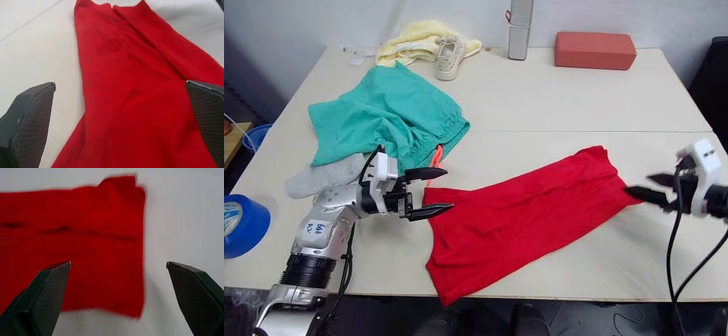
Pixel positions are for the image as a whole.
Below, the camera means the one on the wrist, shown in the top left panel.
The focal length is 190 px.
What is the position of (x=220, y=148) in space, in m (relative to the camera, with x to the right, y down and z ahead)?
(0.041, 0.024, 0.076)

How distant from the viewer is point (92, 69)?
241 millimetres

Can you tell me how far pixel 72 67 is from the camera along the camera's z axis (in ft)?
0.837

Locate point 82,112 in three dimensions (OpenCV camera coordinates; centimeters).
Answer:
(-3.1, 2.9, 19.4)

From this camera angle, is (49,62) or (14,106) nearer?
(14,106)

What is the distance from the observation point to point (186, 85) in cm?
10.4

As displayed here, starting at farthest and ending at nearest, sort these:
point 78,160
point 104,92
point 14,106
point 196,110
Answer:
point 104,92
point 78,160
point 196,110
point 14,106

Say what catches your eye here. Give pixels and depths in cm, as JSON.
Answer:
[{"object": "t-shirt", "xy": [138, 78], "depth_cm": 23.5}]

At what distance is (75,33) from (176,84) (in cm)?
19.8

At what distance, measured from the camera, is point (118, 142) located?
0.536 feet

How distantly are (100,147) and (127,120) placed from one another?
0.039m

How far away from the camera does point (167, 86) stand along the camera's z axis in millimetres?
224

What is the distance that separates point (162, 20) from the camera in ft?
1.202

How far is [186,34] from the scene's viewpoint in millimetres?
354

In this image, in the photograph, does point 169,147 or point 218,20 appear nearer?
point 169,147

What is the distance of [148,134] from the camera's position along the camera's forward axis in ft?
0.564

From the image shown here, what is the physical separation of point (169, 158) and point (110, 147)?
4.7 centimetres

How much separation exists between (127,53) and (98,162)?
0.550 ft
